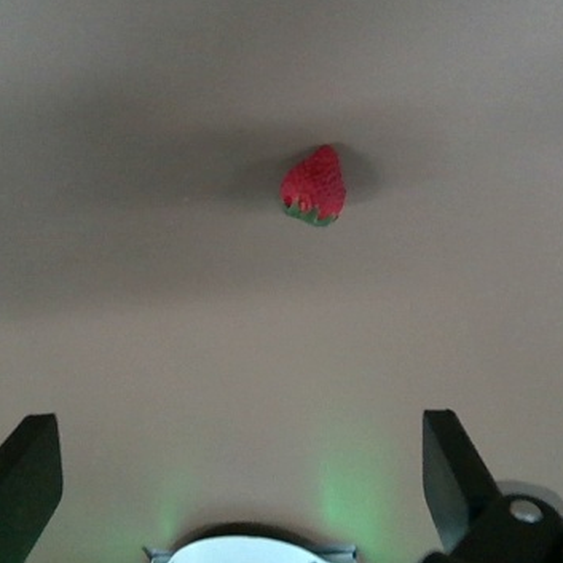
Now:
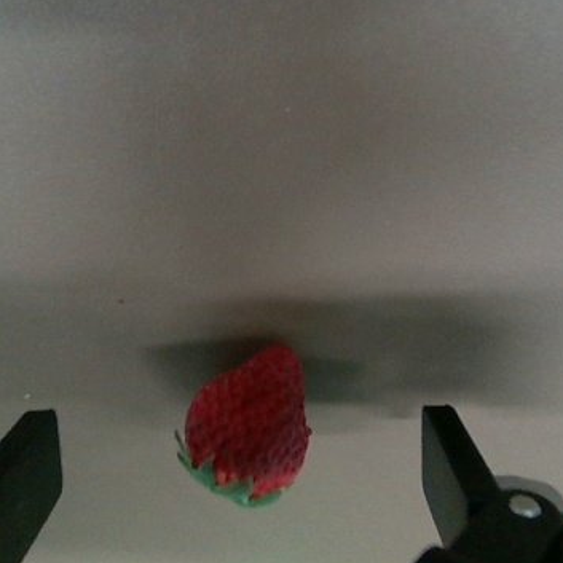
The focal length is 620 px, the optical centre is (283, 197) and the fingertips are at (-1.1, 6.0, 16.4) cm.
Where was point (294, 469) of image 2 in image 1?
[340, 204]
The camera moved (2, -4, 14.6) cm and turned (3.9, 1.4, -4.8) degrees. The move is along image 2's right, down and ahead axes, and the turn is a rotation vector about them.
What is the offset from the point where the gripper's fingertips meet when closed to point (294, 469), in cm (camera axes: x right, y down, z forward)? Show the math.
In image 1: (340, 204)
Lens distortion: small
With the camera's turn undone = (340, 204) rotated by (-3.9, -1.4, 4.8) degrees = (322, 250)
Disparity in y = 250 - 469 = -219 px
Pixels from centre = 250 - 197 = 53 px
Depth = (focal length * move down - pixels from centre * move ahead) / disparity = (620 * (-4) - 53 * 14.6) / (-219) = (-2480 - 773.8) / (-219) = -3253.8 / (-219) = 14.9 cm
Right of the camera = (x - centre x) * depth / focal length = (294 - 283) * 14.9 / 620 = 0.3 cm
Down from the camera = (y - centre y) * depth / focal length = (469 - 197) * 14.9 / 620 = 6.5 cm
Offset = (right, down, depth) - fingertips = (0.3, 6.5, 14.9) - (-1.1, 6.0, 16.4) = (1.4, 0.5, -1.5) cm
Would the fingertips close on that exact spot? yes
